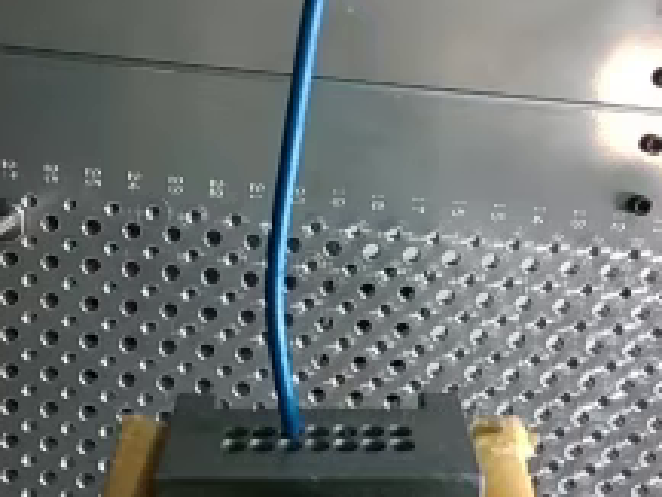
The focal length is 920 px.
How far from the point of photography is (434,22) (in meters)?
0.430

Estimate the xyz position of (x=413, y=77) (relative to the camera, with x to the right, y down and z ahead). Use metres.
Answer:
(0.038, -0.079, 0.435)

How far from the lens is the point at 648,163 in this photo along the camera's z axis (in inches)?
17.68

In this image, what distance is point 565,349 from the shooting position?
47.0cm

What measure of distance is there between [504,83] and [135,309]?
0.210m

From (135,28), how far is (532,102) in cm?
18.6

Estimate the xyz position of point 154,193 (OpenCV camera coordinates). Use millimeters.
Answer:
(-84, -26, 438)

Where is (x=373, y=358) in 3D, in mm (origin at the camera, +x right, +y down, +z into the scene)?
(22, 56, 468)

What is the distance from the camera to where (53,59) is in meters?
0.422

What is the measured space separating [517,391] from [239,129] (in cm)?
19.5

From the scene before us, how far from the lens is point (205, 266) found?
0.449 metres

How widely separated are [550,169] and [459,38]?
7.6cm

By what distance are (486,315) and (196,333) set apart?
0.148m

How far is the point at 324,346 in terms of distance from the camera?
46.8 cm

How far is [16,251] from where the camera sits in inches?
17.45

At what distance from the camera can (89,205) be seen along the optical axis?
1.437ft

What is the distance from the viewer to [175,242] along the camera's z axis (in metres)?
0.444

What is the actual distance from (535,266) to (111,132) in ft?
0.707
